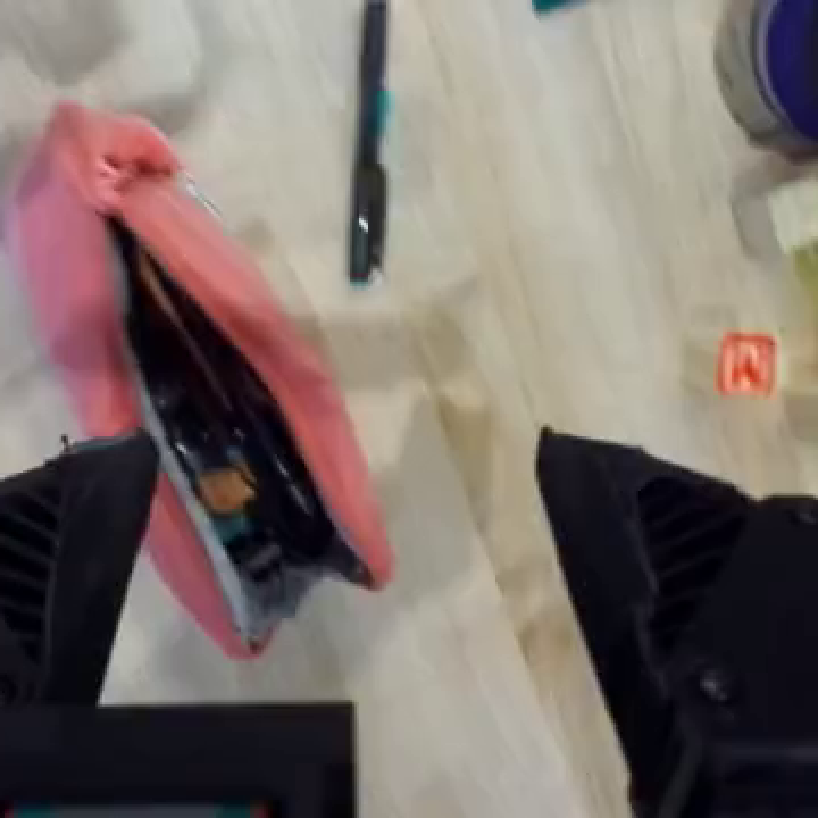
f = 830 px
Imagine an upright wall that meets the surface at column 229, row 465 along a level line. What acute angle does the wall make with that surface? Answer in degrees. About 84°.
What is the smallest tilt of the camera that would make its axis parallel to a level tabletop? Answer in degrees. About 72°.
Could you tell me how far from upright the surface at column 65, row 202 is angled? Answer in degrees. About 29°.
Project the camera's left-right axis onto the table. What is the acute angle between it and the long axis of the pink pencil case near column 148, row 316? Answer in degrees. About 66°.
